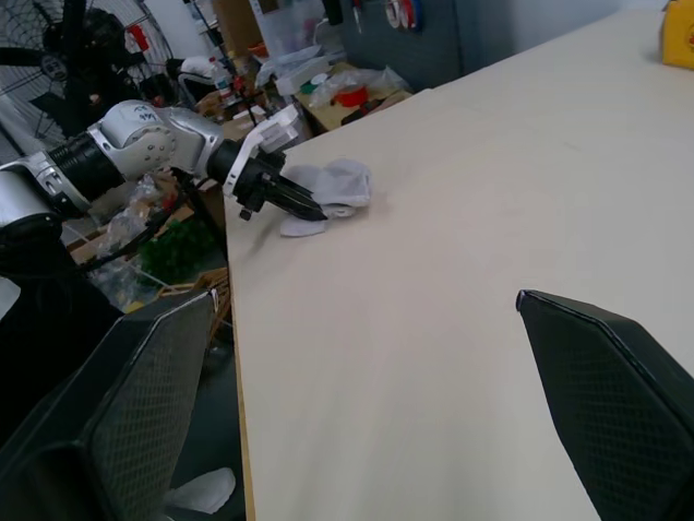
(1) More than 100 millimetres between the camera and pixel (398, 488)? Reply YES or NO.
Solution: YES
(2) Distance, pixel (398, 488) to pixel (428, 350)? A rough figure will do. Don't use digits.
Solution: ninety-five millimetres
(3) Is it pixel (336, 375) or pixel (192, 385) that's farther from the camera?
Solution: pixel (336, 375)
(4) What depth would a depth sensor at the camera report for pixel (334, 98)? A rough figure will do. Don't use digits.
Solution: one thousand one hundred eighty-one millimetres
(5) I need to know which of pixel (428, 350) and pixel (357, 77) is farther from the camera.
Solution: pixel (357, 77)
(6) Could you tell me how far apart pixel (334, 98) and pixel (383, 93) really are? A rough figure will do. Don't use digits.
Solution: one hundred sixty-three millimetres
(7) the depth at pixel (383, 93)? A rough figure will do. Don't use digits.
Solution: one thousand eighty-four millimetres
